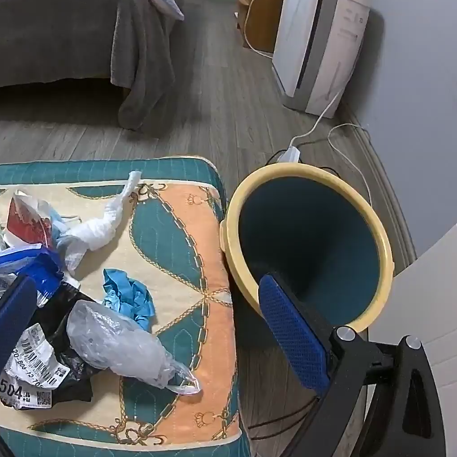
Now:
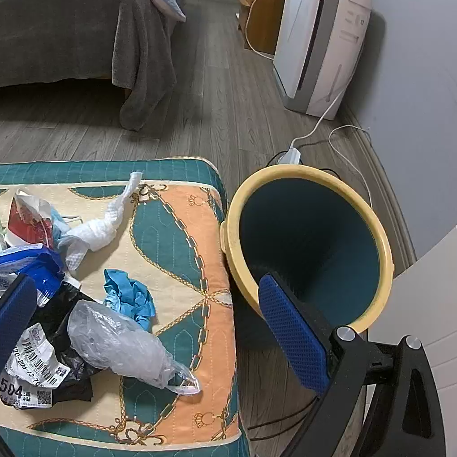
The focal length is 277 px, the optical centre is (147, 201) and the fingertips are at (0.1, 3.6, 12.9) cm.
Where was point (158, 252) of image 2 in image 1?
[157, 251]
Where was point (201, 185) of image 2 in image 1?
[200, 184]
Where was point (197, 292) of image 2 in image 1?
[197, 291]
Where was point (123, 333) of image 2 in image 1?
[122, 333]
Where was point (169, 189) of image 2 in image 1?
[168, 188]
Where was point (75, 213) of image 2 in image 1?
[74, 213]
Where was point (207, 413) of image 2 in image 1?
[208, 413]
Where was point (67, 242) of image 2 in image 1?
[66, 242]
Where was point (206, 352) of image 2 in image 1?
[206, 351]
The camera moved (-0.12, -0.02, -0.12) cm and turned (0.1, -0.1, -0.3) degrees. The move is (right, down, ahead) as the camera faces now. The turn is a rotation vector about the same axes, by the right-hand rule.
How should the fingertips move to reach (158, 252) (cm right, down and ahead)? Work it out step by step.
In image 1: (157, 251)
Lens distortion: small
Corrected for the turn = (157, 251) rotated by (-0.1, 0.1, 0.3) degrees = (157, 252)
Disparity in x = 157 - 158 = -1 px, too small to triangulate
Estimated depth ~ 31.9 cm
Right of the camera = (x - centre x) * depth / focal length = (158 - 147) * 31.9 / 277 = 1.3 cm
Down from the camera = (y - centre y) * depth / focal length = (252 - 201) * 31.9 / 277 = 5.9 cm
From the fingertips = (right, down, depth) - fingertips = (1.3, 5.9, 31.9) - (0.1, 3.6, 12.9) = (1.2, 2.3, 19.0) cm
Between the fingers? no
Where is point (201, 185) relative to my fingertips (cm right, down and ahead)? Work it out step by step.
In image 1: (200, 184)
Lens distortion: small
Corrected for the turn = (200, 184) rotated by (-0.1, 0.1, 0.3) degrees = (201, 185)
Disparity in x = 201 - 201 = 0 px, too small to triangulate
Estimated depth ~ 38.0 cm
Right of the camera = (x - centre x) * depth / focal length = (201 - 147) * 38.0 / 277 = 7.4 cm
Down from the camera = (y - centre y) * depth / focal length = (185 - 201) * 38.0 / 277 = -2.2 cm
From the fingertips = (right, down, depth) - fingertips = (7.4, -2.2, 38.0) - (0.1, 3.6, 12.9) = (7.3, -5.8, 25.1) cm
Between the fingers? no
